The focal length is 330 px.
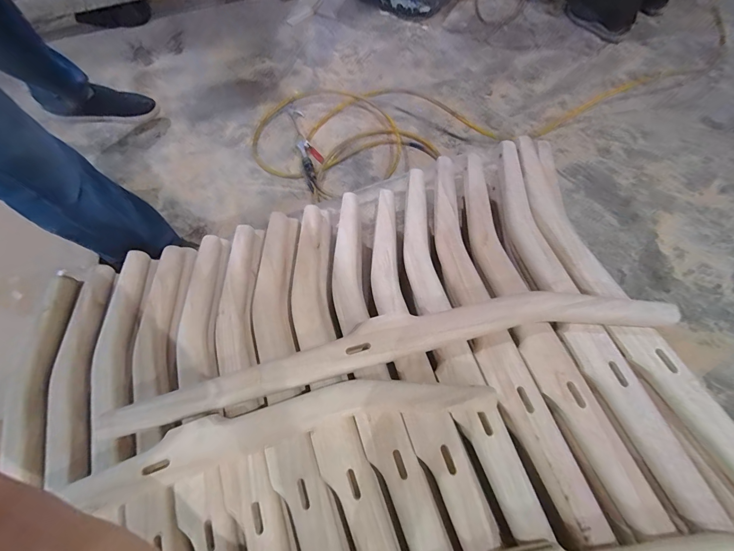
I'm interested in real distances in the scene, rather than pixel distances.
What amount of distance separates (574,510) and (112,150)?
1.356 meters

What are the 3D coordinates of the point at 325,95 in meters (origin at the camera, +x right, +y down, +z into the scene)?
(-0.134, -0.574, 1.057)

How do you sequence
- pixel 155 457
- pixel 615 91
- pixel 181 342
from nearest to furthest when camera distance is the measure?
1. pixel 155 457
2. pixel 181 342
3. pixel 615 91

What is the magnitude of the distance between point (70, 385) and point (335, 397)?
1.309ft

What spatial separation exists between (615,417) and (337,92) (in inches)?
42.22

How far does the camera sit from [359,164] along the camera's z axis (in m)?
0.948

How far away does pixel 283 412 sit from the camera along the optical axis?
431mm

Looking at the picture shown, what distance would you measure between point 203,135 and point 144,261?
0.611m

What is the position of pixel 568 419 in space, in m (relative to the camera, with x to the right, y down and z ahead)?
(0.264, 0.188, 0.433)

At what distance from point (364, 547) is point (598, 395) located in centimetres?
35.3

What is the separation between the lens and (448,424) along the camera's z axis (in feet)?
1.420

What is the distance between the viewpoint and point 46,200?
1.471ft

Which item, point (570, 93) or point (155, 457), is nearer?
point (155, 457)

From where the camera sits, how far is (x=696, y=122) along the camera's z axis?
96.9 cm

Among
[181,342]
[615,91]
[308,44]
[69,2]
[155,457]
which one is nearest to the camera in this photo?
[155,457]

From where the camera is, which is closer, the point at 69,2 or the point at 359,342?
the point at 359,342

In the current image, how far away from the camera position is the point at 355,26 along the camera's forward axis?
1.187 meters

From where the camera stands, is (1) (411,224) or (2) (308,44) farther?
(2) (308,44)

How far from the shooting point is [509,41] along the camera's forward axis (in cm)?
113.5

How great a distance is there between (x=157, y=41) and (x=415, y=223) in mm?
1347

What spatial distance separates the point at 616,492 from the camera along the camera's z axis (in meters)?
0.397

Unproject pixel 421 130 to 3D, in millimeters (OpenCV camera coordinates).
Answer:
(163, -435, 995)

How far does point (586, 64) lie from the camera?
106.1cm
